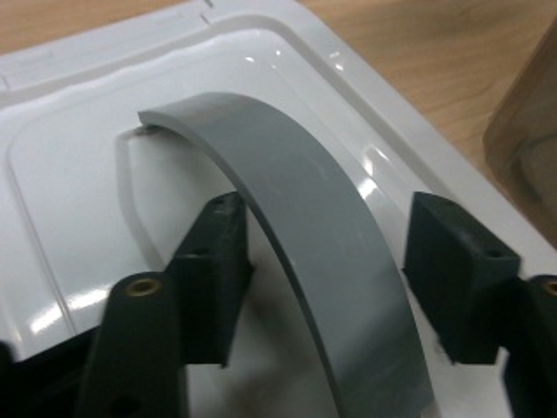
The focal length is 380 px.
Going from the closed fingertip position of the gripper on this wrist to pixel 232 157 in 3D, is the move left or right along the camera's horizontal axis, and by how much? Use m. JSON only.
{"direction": "left", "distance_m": 0.024}

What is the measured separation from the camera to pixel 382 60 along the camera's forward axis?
0.176 metres

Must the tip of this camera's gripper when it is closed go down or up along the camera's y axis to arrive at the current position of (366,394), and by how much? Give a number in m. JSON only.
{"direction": "down", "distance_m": 0.028}

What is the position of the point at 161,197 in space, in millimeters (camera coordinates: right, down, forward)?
(-40, -4, 132)

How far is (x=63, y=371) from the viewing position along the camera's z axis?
0.062 meters

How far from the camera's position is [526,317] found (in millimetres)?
62

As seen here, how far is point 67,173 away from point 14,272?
37 mm

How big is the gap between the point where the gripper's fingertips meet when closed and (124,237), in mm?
65

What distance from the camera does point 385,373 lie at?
73mm

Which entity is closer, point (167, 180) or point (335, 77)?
point (167, 180)

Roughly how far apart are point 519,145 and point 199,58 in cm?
14.3

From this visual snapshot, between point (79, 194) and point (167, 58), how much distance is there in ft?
0.236

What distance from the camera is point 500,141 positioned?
0.155 meters

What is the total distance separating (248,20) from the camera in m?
0.181

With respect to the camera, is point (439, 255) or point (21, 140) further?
point (21, 140)

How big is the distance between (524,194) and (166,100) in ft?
0.483

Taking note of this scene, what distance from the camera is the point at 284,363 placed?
10.9 centimetres

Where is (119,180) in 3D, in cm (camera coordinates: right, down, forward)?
(-5.5, -1.0, 13.4)

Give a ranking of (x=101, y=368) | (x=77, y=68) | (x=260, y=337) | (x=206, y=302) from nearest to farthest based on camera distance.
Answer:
(x=101, y=368) < (x=206, y=302) < (x=260, y=337) < (x=77, y=68)

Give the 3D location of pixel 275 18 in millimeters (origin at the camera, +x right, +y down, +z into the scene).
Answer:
(-1, -92, 183)

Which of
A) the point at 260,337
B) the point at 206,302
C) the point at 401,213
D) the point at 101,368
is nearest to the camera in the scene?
the point at 101,368

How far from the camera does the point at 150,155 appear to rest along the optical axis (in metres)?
0.140

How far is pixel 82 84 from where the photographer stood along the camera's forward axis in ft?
0.504

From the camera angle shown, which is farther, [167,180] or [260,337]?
[167,180]

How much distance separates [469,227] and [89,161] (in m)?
0.124

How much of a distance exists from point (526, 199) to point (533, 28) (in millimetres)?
116

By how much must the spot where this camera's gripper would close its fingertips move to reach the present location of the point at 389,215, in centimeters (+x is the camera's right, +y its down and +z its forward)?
(2.5, -0.5, 1.9)
